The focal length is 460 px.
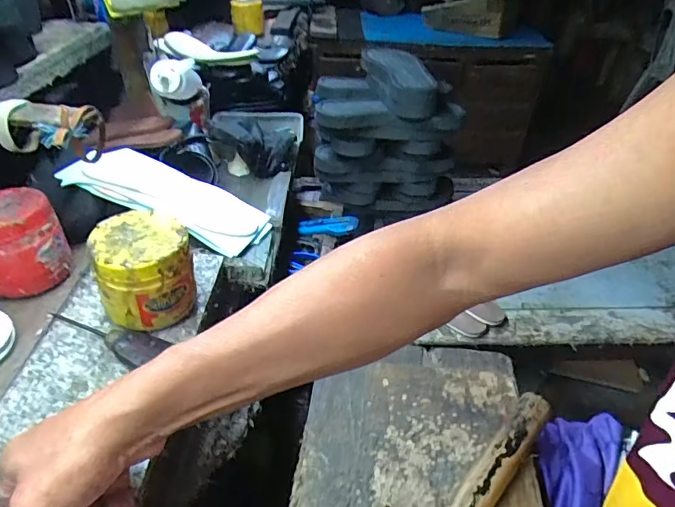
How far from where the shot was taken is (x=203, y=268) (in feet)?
1.863

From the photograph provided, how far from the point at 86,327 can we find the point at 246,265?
0.627 ft

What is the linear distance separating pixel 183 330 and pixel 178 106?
1.464ft

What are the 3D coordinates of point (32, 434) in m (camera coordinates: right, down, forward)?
(-0.198, 0.118, 0.299)

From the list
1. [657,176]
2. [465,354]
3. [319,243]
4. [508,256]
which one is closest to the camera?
[657,176]

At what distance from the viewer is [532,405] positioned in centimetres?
49.7

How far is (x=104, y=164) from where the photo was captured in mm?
638

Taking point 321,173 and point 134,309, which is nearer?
point 134,309

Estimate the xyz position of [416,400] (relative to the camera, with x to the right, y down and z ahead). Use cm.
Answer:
(9.4, 17.3, 54.4)

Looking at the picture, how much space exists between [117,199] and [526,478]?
1.911ft

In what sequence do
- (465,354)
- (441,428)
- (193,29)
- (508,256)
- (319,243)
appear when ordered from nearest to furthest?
(508,256), (441,428), (465,354), (319,243), (193,29)

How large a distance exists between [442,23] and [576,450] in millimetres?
1466

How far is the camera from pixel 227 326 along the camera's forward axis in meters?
0.322

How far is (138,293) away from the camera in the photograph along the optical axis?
0.440m

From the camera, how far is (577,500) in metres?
0.449

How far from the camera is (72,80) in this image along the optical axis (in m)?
0.884

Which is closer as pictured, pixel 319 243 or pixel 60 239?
pixel 60 239

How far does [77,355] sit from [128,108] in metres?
0.538

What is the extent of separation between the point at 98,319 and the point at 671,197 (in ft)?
1.662

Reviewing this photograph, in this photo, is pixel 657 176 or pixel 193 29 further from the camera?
pixel 193 29

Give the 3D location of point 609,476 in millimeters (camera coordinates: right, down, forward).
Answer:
(275, 226, 467)

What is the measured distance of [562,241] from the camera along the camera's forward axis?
0.276m

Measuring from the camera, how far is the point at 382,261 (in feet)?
1.049
